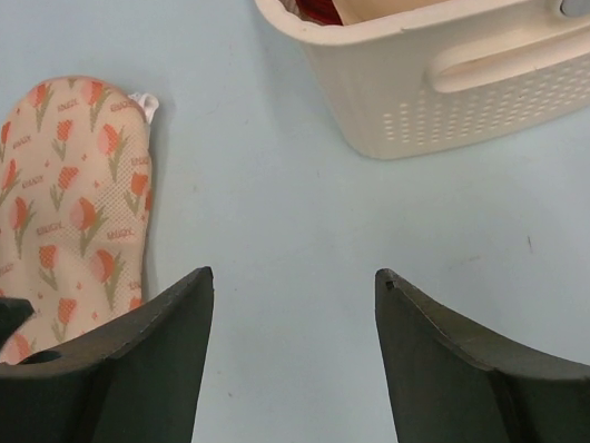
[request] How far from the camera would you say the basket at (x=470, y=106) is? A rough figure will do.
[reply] 0.27 metres
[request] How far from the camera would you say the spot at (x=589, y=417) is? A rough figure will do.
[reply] 0.04 metres
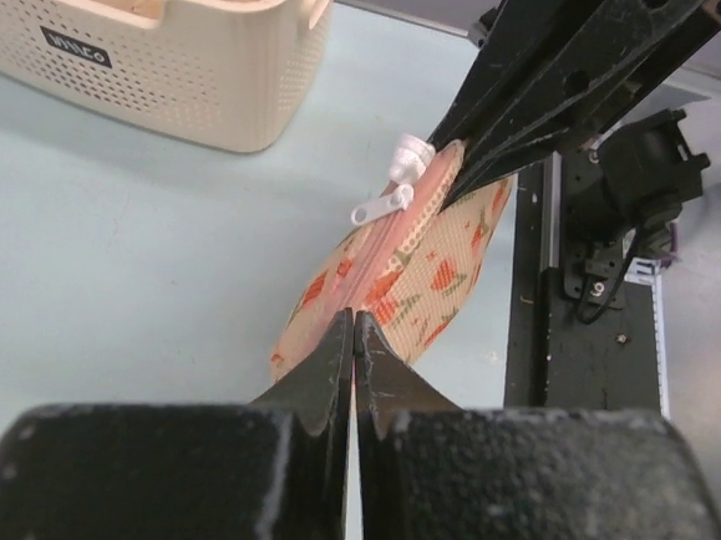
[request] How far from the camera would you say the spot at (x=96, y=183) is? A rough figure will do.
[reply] 0.47 metres
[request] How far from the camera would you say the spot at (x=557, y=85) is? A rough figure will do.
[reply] 0.17 metres
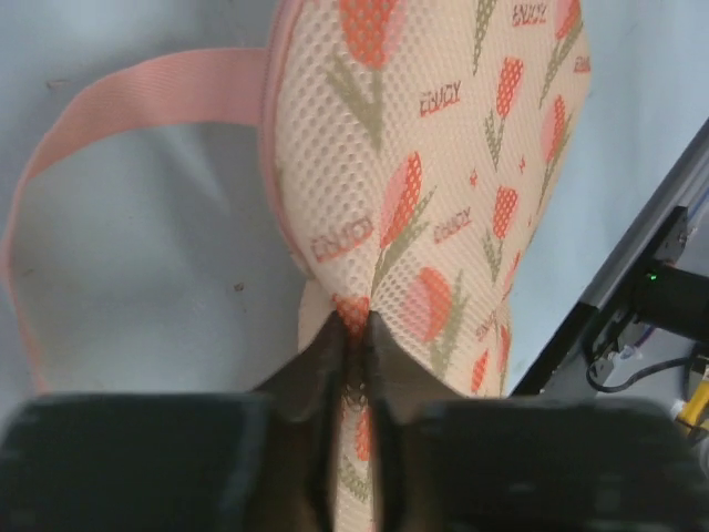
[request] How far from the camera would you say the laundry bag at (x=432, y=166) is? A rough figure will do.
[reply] 0.15 metres
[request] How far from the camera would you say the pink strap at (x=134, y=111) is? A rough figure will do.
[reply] 0.13 metres
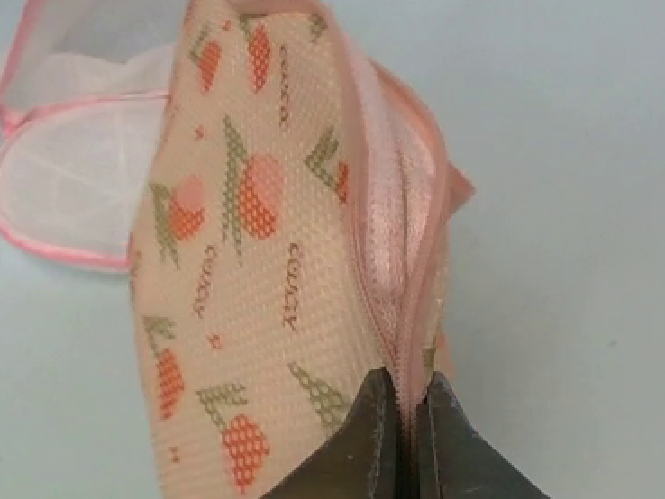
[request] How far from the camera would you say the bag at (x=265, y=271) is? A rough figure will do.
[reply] 0.19 metres
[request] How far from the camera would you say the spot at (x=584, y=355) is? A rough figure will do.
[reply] 0.38 metres
